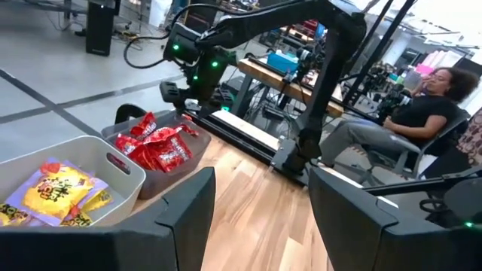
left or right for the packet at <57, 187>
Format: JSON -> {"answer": "left"}
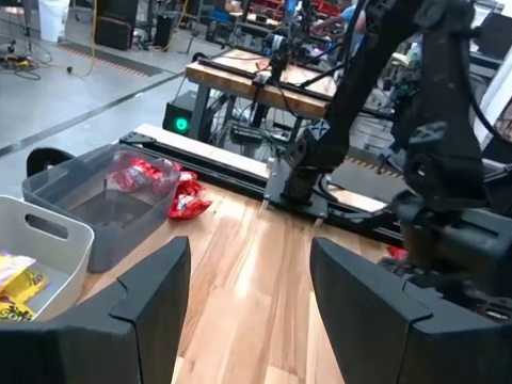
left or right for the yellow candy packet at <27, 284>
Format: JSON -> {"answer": "left"}
